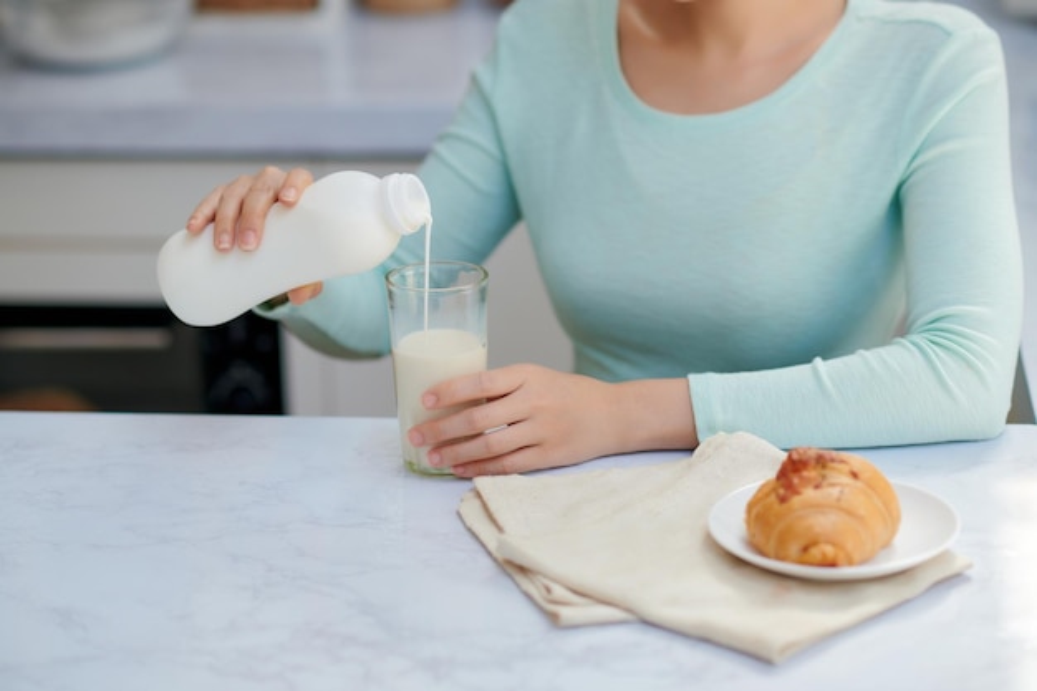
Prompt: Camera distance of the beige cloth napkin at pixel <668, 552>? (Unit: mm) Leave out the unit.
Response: 1417

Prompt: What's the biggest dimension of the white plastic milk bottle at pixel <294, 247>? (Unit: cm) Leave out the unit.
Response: 19.0

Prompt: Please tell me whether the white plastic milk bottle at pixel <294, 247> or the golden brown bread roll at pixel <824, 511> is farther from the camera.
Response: white plastic milk bottle

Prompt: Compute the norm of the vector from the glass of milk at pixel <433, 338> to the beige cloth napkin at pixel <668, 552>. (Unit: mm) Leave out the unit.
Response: 261

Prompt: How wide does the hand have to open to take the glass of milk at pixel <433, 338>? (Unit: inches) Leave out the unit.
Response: 2.6

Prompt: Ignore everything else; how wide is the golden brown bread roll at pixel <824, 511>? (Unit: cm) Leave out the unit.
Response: 9.0

